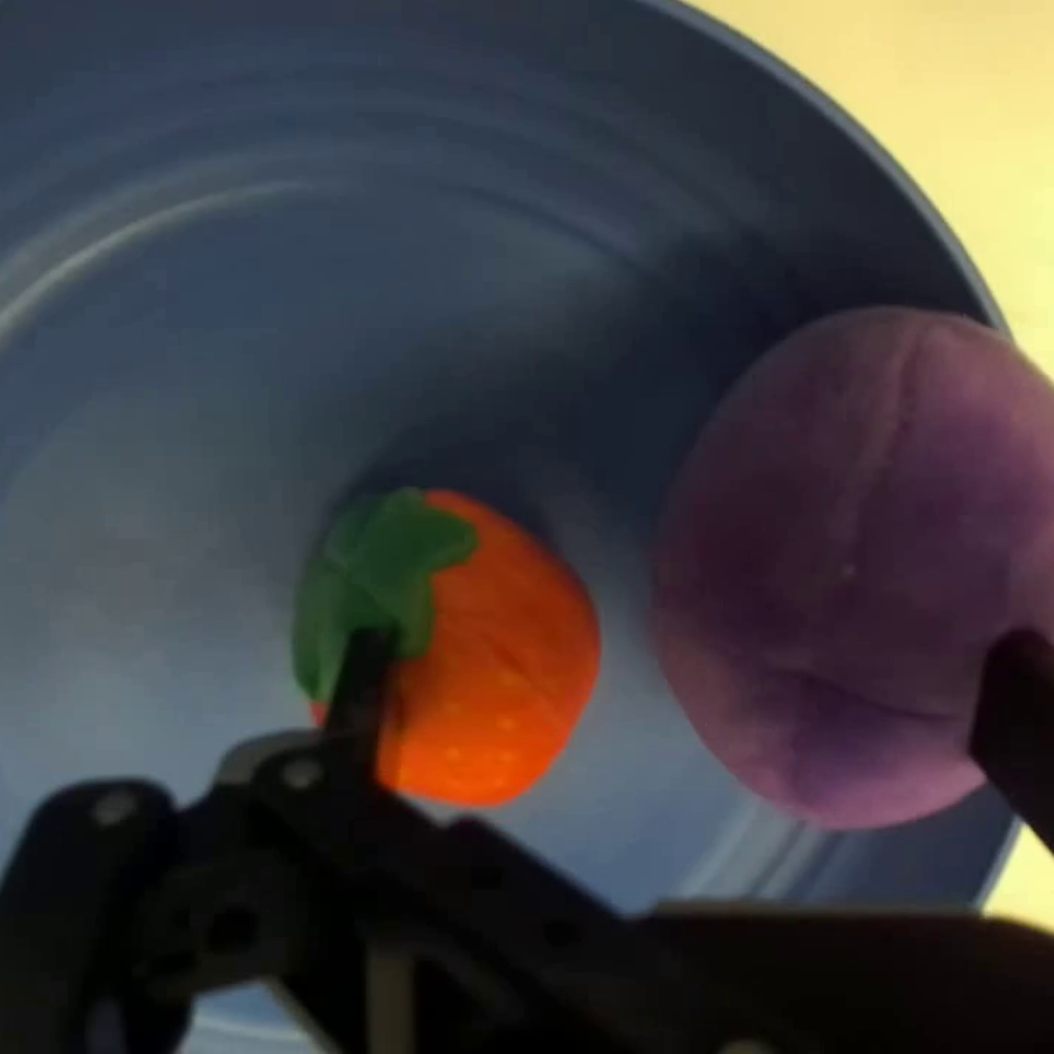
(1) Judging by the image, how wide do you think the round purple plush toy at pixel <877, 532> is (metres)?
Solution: Best guess: 0.051 meters.
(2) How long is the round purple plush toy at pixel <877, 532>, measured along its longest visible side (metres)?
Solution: 0.076 meters, roughly.
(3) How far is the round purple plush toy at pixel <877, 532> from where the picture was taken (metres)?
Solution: Approximately 0.152 meters.
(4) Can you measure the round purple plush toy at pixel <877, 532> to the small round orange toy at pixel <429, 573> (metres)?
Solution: Roughly 0.068 meters in a straight line.
